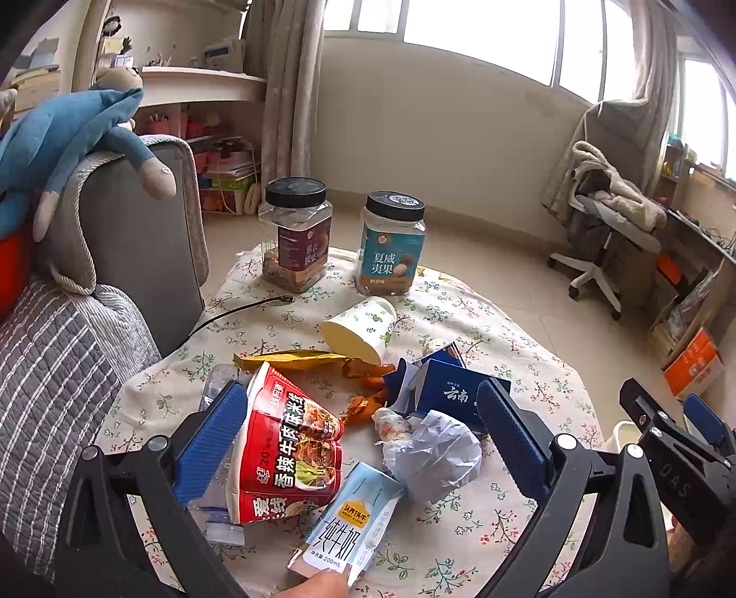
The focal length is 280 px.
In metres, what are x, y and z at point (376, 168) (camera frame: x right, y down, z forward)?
(0.084, -0.779, 1.487)

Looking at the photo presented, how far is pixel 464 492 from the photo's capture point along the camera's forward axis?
9.18 inches

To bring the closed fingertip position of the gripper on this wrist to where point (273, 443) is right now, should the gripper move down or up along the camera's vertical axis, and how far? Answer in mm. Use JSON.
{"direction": "down", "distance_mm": 67}

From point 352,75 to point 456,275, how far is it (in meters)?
1.185

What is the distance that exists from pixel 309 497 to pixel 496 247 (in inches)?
63.14

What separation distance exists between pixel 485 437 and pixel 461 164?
151.9 cm

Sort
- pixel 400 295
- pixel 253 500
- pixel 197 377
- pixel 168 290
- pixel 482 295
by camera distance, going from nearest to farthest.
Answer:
pixel 253 500
pixel 197 377
pixel 168 290
pixel 400 295
pixel 482 295

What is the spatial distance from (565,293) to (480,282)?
1.801 ft

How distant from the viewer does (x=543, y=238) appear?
60.49 inches

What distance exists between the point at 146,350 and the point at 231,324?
140mm

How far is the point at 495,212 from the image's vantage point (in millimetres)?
1521

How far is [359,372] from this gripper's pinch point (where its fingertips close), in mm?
218

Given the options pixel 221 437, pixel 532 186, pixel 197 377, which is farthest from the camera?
pixel 532 186

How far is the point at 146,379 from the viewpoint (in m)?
0.280

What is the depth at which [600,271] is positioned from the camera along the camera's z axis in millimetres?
1173

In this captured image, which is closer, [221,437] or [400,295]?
[221,437]

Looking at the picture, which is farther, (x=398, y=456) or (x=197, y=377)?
(x=197, y=377)

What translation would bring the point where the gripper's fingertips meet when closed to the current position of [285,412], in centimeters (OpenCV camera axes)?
(-6.1, 5.1, 7.8)

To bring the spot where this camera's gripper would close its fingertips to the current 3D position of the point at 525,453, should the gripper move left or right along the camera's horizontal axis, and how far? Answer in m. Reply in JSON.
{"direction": "right", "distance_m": 0.051}

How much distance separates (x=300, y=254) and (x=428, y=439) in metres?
0.314

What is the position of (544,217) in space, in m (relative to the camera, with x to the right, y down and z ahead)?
(1.148, -0.550, 1.456)

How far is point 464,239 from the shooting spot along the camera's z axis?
1.498 m

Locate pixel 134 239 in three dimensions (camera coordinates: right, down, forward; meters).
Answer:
(-0.291, -0.083, 0.269)

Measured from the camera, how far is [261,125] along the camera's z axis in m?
1.238

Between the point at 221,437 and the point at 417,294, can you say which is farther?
the point at 417,294

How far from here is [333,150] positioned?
1.434 metres

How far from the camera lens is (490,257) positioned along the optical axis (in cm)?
136.7
